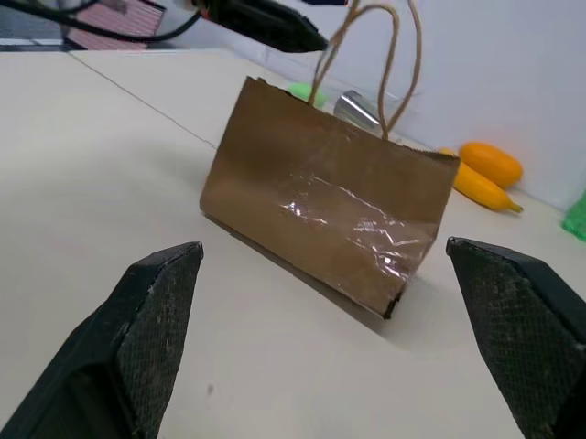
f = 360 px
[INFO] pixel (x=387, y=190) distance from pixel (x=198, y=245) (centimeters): 21.1
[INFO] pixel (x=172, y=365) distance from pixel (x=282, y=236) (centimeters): 23.6
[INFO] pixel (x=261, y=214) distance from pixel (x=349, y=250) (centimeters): 8.4
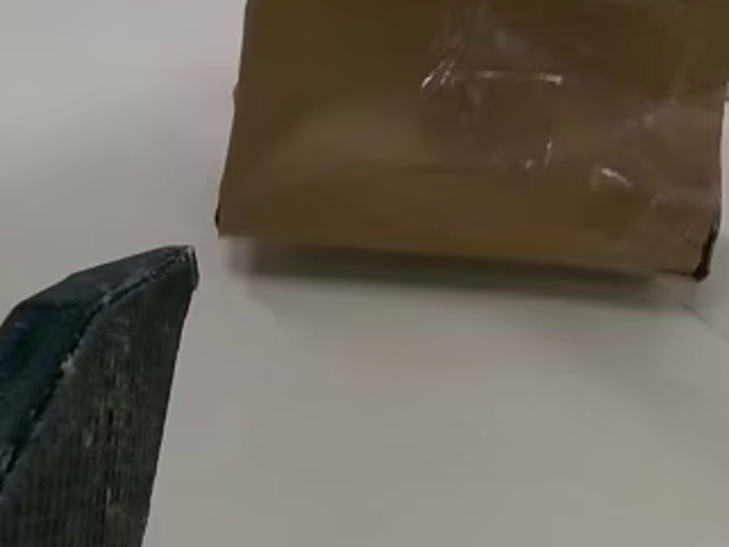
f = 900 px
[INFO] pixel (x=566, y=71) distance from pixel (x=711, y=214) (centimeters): 8.6
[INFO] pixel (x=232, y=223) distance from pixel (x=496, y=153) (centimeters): 11.1
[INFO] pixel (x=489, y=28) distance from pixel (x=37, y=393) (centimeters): 31.7
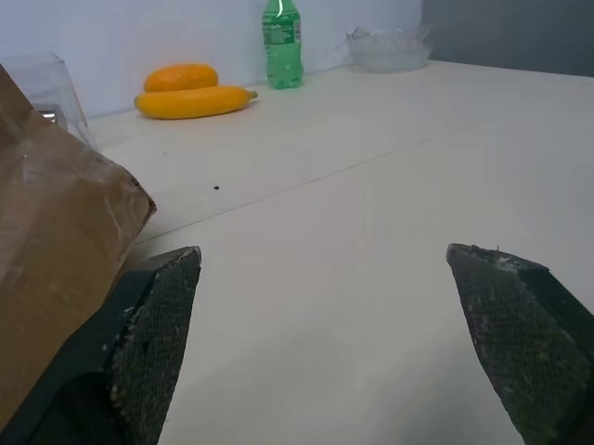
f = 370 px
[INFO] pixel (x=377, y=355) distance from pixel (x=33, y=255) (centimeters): 13.9
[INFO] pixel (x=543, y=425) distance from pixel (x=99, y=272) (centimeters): 17.2
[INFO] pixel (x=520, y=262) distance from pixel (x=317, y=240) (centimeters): 15.4
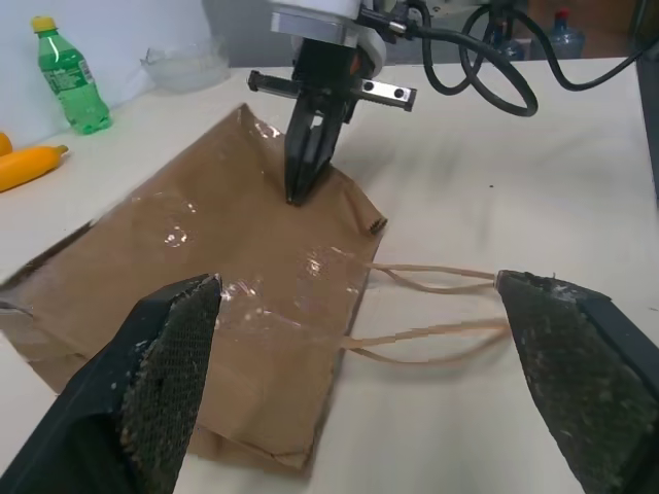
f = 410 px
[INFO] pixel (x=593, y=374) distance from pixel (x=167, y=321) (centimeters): 7.2
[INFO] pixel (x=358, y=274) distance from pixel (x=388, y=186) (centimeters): 11.8
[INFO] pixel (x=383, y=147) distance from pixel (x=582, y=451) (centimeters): 38.3
